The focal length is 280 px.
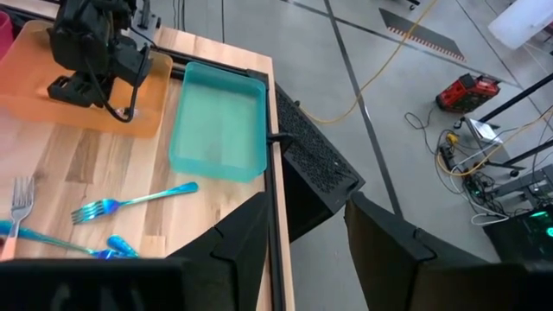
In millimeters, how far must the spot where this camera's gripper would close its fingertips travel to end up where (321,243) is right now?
1754

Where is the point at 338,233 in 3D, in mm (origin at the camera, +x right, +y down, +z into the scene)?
(389, 508, 1848)

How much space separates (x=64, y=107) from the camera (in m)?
0.467

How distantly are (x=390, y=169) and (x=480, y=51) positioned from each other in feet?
12.309

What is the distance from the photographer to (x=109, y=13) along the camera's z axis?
383mm

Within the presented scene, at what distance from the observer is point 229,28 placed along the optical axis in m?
2.520

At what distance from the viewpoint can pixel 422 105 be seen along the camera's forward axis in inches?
126.73

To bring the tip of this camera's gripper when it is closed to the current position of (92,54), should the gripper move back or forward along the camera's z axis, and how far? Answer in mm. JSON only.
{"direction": "forward", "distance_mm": 252}

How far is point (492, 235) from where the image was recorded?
2.381 metres

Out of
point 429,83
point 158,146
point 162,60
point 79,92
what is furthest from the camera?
point 429,83

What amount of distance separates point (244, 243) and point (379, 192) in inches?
89.47

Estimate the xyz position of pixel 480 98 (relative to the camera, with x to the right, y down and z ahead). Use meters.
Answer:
(2.428, -0.700, 3.338)

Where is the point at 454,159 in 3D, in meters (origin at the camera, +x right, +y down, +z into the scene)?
(1.814, 0.026, 2.870)

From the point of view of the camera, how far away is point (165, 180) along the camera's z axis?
0.533 meters

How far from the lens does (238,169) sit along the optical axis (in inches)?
21.56

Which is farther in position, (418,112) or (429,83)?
(429,83)

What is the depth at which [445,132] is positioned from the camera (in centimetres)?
311.5

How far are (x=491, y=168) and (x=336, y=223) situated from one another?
221.1 centimetres

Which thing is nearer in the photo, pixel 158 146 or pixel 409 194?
pixel 158 146

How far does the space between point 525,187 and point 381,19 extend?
2757mm

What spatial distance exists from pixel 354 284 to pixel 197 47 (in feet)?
5.197

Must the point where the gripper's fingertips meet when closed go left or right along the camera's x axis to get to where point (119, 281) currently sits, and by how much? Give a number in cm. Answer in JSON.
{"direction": "left", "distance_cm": 3.1}

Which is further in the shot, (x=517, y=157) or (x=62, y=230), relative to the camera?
(x=517, y=157)

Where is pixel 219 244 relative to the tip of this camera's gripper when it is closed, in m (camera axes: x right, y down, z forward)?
(-0.024, 0.002, -0.044)

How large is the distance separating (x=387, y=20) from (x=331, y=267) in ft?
12.154

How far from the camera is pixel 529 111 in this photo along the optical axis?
3.996 m

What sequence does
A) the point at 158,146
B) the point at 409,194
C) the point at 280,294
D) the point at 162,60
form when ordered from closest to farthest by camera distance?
the point at 280,294
the point at 158,146
the point at 162,60
the point at 409,194
